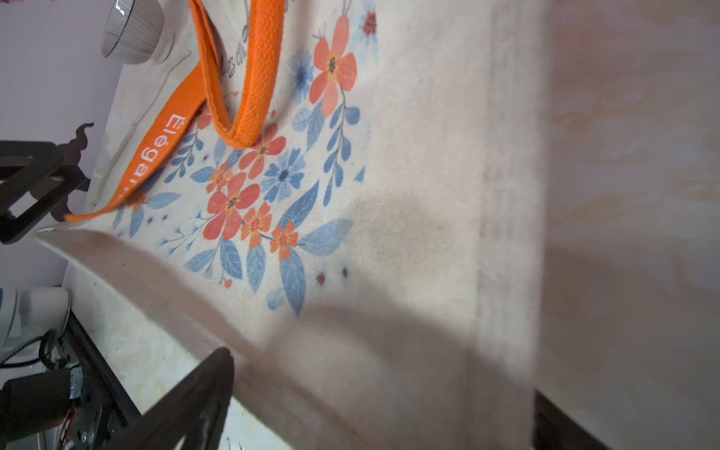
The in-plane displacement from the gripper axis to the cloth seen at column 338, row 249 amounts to 0.007 m left and 0.021 m up.
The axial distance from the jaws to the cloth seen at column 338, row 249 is 0.039 m.
